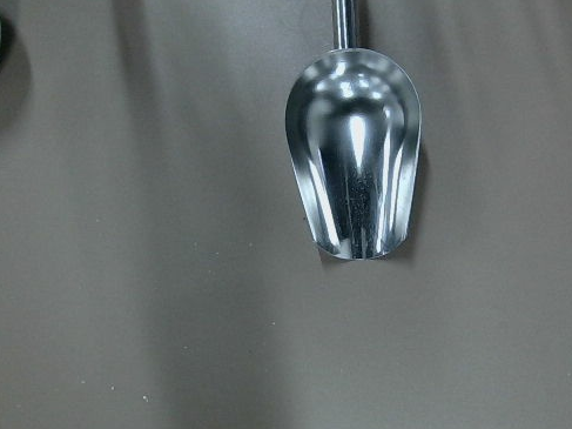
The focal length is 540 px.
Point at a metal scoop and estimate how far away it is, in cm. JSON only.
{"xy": [354, 159], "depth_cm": 38.6}
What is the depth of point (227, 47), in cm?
43.6
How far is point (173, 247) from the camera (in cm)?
42.4
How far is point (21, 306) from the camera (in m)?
0.429
